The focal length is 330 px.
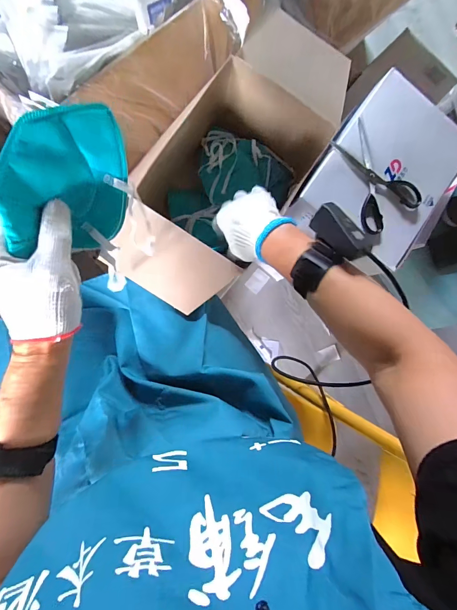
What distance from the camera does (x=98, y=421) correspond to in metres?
0.423

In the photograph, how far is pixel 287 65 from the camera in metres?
0.514

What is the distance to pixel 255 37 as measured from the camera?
506 mm

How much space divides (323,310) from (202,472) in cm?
21.0

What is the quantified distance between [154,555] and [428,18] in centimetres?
157.3

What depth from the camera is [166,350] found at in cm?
47.2

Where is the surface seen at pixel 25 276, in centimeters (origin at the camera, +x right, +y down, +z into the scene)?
(-16.0, -2.2, 25.8)

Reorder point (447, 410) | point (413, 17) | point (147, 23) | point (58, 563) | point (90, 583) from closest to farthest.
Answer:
point (90, 583) → point (58, 563) → point (447, 410) → point (147, 23) → point (413, 17)

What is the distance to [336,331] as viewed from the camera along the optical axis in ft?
1.213

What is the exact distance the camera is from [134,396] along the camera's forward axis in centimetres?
47.7

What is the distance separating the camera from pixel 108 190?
30.0cm

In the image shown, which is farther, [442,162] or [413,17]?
[413,17]

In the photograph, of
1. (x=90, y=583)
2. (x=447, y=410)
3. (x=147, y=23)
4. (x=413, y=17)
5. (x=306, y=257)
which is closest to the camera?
(x=90, y=583)

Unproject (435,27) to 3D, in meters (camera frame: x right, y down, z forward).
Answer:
(0.682, -0.911, 1.081)

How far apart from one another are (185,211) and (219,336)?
27.0cm

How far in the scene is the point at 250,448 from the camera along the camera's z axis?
28.5 centimetres

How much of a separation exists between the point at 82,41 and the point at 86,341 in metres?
0.424

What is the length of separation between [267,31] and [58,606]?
68.5 cm

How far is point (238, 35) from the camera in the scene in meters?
0.472

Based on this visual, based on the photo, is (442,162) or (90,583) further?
(442,162)

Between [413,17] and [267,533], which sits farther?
[413,17]

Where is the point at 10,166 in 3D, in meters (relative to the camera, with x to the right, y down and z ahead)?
(-0.158, -0.101, 0.239)

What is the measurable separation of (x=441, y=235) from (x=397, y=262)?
0.406 m
